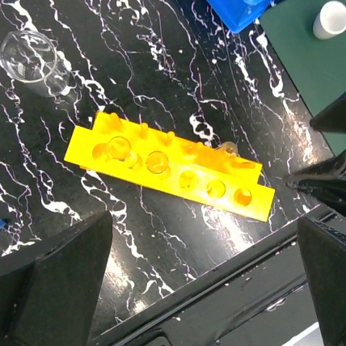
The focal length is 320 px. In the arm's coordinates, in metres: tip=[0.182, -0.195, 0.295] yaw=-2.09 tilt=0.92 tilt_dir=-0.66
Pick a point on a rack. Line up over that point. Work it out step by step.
Rack: at (170, 165)
Where the gripper would land: (169, 202)
Error right in the picture ≈ -0.006 m
Error up in the picture ≈ 0.043 m
Picture right, in the arm's axes = (cos(yaw), sin(yaw)) = (cos(-2.09), sin(-2.09)) = (-0.496, -0.868)
Picture up, in the arm's axes = (-sin(yaw), cos(yaw)) = (0.868, -0.496)
Move = error right × picture right + error up × picture up = -0.006 × (-0.496, -0.868) + 0.043 × (0.868, -0.496) = (0.040, -0.016) m
Goal = tip + move = (0.182, -0.195) + (0.040, -0.016) = (0.222, -0.211) m
Distance to move = √(0.040² + (-0.016)²) = 0.043 m
Already lined up (within 0.02 m)? 0.043 ≥ 0.02, so no
